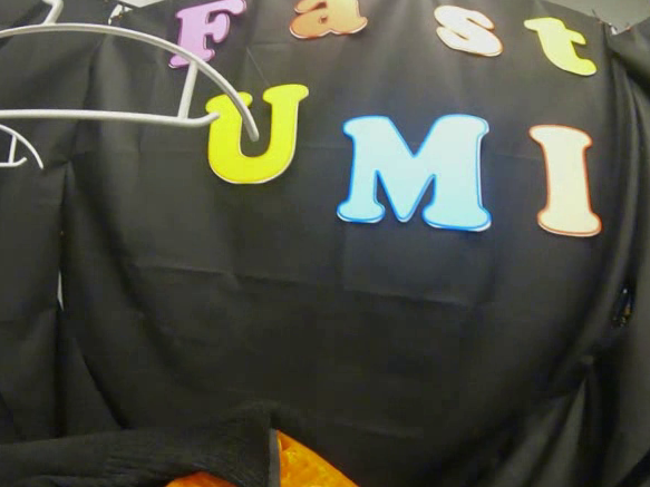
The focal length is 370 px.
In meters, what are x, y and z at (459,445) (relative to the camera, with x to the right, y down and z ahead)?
(0.384, 0.576, 0.757)

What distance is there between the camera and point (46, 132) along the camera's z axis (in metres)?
0.937

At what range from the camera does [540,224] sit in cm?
70.6

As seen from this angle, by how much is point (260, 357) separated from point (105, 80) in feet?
3.889

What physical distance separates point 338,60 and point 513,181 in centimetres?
55.7

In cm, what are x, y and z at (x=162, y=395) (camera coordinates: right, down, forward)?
(-50.0, 53.5, 94.4)

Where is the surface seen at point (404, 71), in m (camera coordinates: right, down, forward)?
(0.218, -0.499, 0.807)

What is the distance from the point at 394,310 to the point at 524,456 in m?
0.629

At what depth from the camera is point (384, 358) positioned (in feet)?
2.565

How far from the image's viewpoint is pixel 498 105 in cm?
74.5

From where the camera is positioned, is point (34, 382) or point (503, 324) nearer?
point (503, 324)

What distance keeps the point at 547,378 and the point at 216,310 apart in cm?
89.7

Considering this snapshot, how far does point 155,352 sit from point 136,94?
3.236 ft

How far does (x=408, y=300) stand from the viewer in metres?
0.779

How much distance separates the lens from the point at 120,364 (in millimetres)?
986

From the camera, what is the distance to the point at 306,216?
855 millimetres

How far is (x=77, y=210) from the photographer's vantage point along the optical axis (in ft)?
3.284

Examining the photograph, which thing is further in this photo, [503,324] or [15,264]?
[15,264]

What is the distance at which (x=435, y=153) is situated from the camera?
787 mm

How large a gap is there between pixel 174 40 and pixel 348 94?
689mm

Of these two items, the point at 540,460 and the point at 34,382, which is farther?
the point at 34,382
